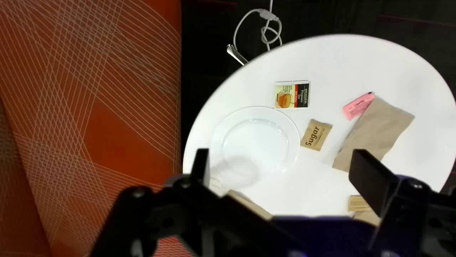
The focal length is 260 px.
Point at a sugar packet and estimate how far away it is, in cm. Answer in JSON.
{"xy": [316, 135], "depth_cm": 53.7}
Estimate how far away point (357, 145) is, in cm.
54.9
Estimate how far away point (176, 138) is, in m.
0.89
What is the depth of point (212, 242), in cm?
9.9
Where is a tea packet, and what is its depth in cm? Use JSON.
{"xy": [292, 94], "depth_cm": 49.6}
